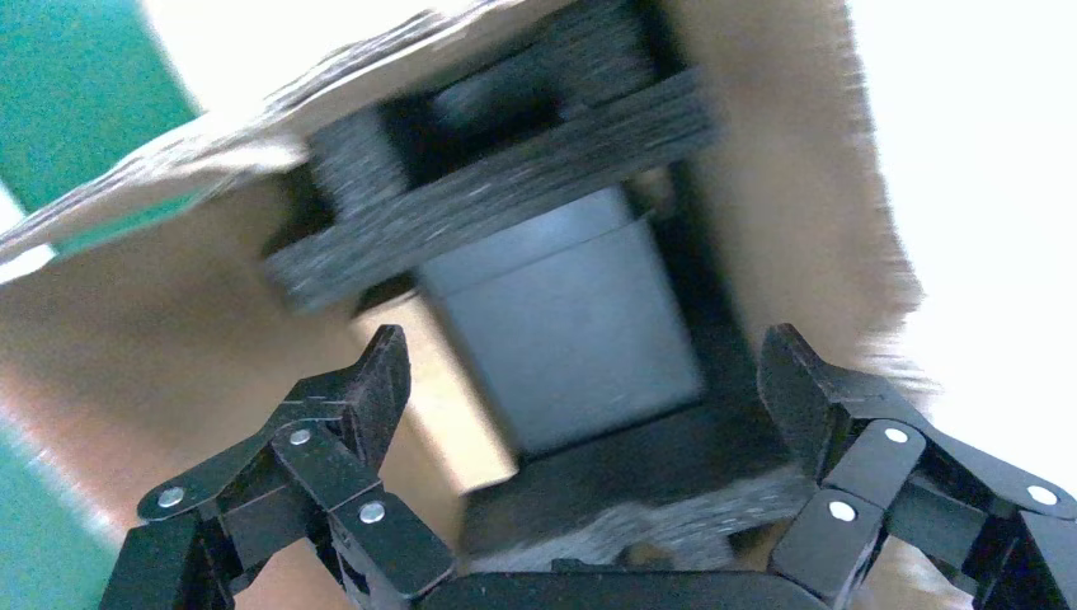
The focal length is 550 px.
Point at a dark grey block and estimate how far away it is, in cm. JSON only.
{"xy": [570, 318], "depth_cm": 40.6}
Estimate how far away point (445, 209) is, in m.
0.256
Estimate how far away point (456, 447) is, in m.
0.441
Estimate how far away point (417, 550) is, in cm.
7.8
